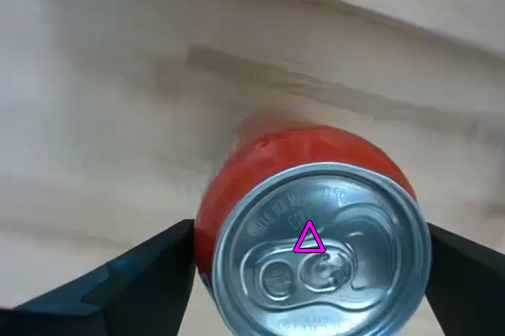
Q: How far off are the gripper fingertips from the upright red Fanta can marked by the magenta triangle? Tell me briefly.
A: approx 0.019 m
